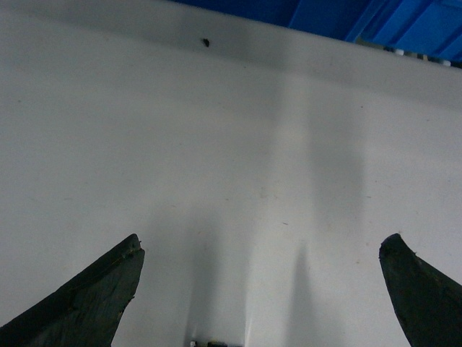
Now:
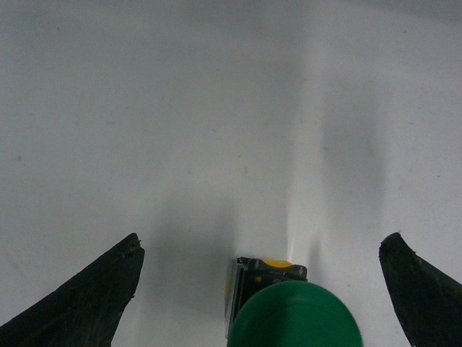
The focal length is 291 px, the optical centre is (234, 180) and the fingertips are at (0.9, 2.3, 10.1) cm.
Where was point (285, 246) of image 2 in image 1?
[242, 328]
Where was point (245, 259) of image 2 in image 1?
[198, 343]
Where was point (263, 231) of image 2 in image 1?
[220, 312]
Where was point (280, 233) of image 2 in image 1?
[237, 315]
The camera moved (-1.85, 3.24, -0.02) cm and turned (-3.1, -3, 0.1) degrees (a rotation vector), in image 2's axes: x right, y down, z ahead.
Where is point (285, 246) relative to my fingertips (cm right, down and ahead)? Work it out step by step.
In image 1: (242, 328)
Lens distortion: small
With the camera's turn undone = (242, 328) rotated by (3.1, 3, -0.1) degrees = (257, 309)
Disparity in y = 309 - 246 = 63 px
Pixels from centre = 309 - 180 = 129 px
Depth = (focal length * move down - pixels from centre * move ahead) / disparity = (291 * 3.24 - 129 * (-0.02)) / 63 = (942.84 - (-2.58)) / 63 = 945.42 / 63 = 15.0 cm
Right of the camera = (x - centre x) * depth / focal length = (285 - 234) * 15.0 / 291 = 2.6 cm
Down from the camera = (y - centre y) * depth / focal length = (246 - 180) * 15.0 / 291 = 3.4 cm
From the fingertips = (right, down, depth) - fingertips = (2.6, 3.4, 15.0) - (0.9, 2.3, 10.1) = (1.7, 1.1, 4.9) cm
Between the fingers? no
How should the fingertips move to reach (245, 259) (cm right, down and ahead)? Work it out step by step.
In image 1: (198, 343)
Lens distortion: small
With the camera's turn undone = (198, 343) rotated by (3.1, 3, -0.1) degrees = (214, 322)
Disparity in y = 322 - 259 = 63 px
Pixels from centre = 322 - 180 = 142 px
Depth = (focal length * move down - pixels from centre * move ahead) / disparity = (291 * 3.24 - 142 * (-0.02)) / 63 = (942.84 - (-2.84)) / 63 = 945.68 / 63 = 15.0 cm
Right of the camera = (x - centre x) * depth / focal length = (245 - 234) * 15.0 / 291 = 0.6 cm
Down from the camera = (y - centre y) * depth / focal length = (259 - 180) * 15.0 / 291 = 4.1 cm
From the fingertips = (right, down, depth) - fingertips = (0.6, 4.1, 15.0) - (0.9, 2.3, 10.1) = (-0.3, 1.8, 4.9) cm
Between the fingers? no
